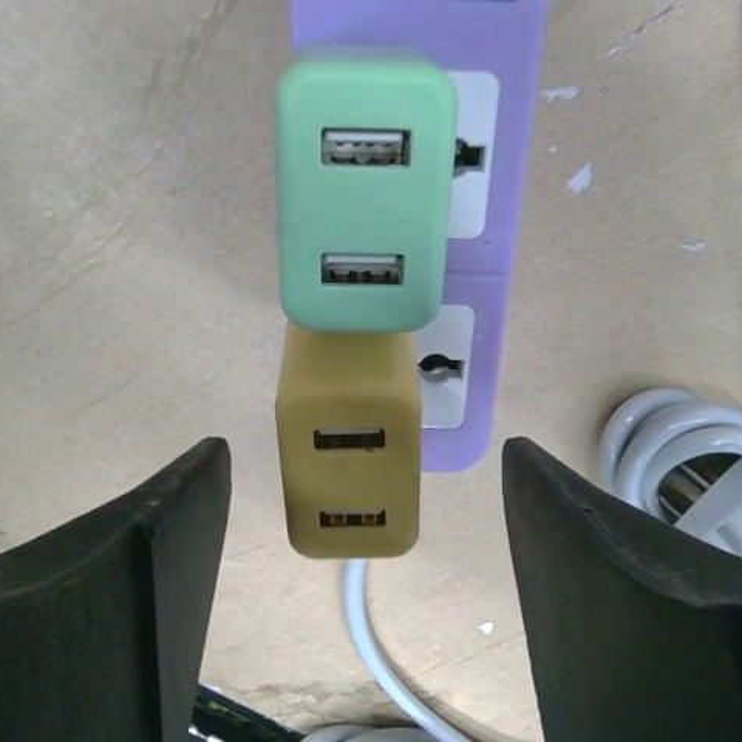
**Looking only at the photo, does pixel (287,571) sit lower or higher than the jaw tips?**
Lower.

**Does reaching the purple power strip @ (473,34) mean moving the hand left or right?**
Right.

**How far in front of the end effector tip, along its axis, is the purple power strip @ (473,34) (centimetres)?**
Roughly 4.9 cm.

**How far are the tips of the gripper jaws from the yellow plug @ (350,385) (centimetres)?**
Roughly 4.1 cm.

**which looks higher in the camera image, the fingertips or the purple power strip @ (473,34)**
The purple power strip @ (473,34).

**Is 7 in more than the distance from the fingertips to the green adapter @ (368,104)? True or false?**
True.

